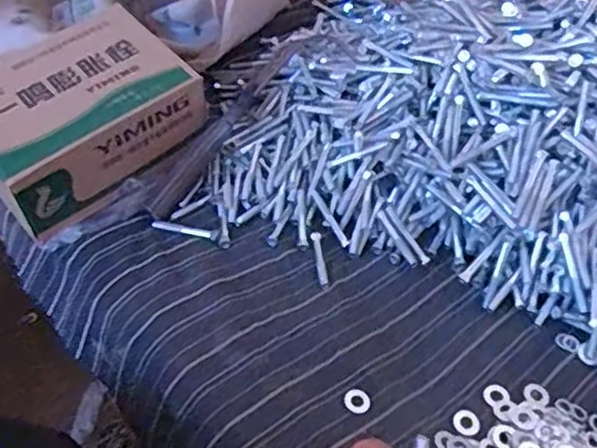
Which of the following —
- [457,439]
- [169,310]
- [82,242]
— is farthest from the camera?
[82,242]

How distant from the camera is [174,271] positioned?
0.506 meters

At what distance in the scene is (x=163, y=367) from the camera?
459mm

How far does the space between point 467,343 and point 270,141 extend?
0.813ft

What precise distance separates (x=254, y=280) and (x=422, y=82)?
0.765 ft

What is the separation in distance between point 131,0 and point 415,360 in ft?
1.688

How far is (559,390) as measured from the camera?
0.457m

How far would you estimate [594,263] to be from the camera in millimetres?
481

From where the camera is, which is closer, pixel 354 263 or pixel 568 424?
pixel 568 424

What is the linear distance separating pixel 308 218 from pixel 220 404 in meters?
0.182

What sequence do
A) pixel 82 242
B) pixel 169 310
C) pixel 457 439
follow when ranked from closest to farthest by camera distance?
1. pixel 457 439
2. pixel 169 310
3. pixel 82 242

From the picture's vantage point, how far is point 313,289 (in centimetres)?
50.0

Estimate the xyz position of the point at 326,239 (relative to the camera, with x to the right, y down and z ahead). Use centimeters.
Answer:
(2.3, 1.3, 54.0)

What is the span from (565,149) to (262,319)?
26.8cm

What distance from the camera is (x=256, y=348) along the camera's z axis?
45.5cm

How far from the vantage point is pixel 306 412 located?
1.406 ft

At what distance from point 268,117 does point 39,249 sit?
0.770ft

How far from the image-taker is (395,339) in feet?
1.564

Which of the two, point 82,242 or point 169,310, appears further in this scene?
point 82,242

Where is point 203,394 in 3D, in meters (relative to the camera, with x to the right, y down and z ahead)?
(-0.065, 0.116, 0.442)

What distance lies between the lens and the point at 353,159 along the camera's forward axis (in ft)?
1.840

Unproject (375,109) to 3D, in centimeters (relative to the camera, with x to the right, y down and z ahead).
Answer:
(6.8, -10.1, 57.1)
